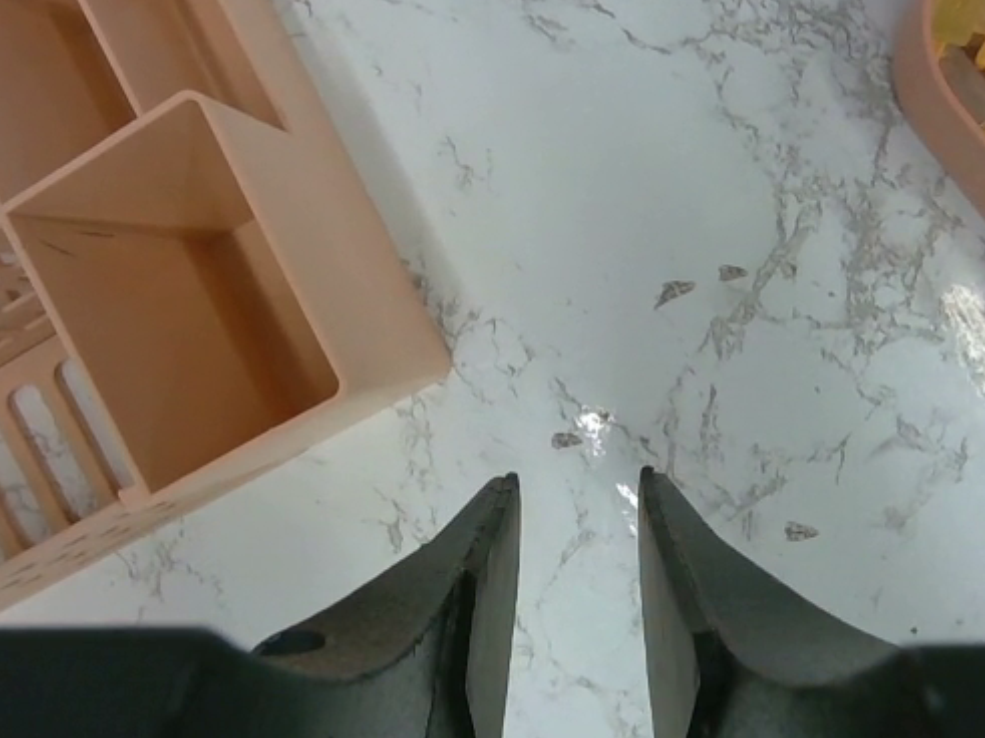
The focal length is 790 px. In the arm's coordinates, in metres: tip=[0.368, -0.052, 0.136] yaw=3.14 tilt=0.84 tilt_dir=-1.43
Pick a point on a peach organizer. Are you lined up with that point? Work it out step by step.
Peach organizer: pixel (173, 311)
Going straight down, the gripper lands at: (639, 430)
Offset right in the picture ≈ -0.141 m
Offset up in the picture ≈ 0.041 m
Picture right, in the arm's axes = (cos(yaw), sin(yaw)) = (cos(3.14), sin(3.14)) = (-1.000, 0.002)
Picture up, in the arm's axes = (-sin(yaw), cos(yaw)) = (-0.002, -1.000)
Move = offset right × picture right + offset up × picture up = -0.141 × (-1.000, 0.002) + 0.041 × (-0.002, -1.000) = (0.141, -0.041) m
New position = tip + move = (0.368, -0.052) + (0.141, -0.041) = (0.509, -0.093) m
Distance to move = √(0.141² + (-0.041)²) = 0.147 m
Lined up (within 0.02 m)? 0.147 ≥ 0.02, so no
